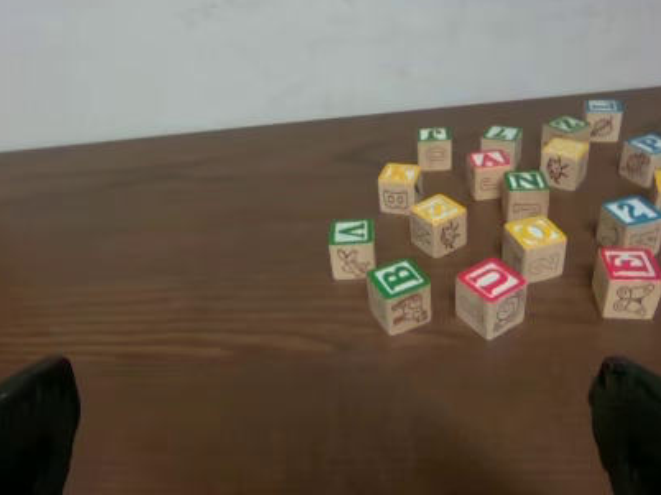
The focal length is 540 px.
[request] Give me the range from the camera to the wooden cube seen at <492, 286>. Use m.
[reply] 0.306 m
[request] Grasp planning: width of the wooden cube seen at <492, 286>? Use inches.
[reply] 1.8 in
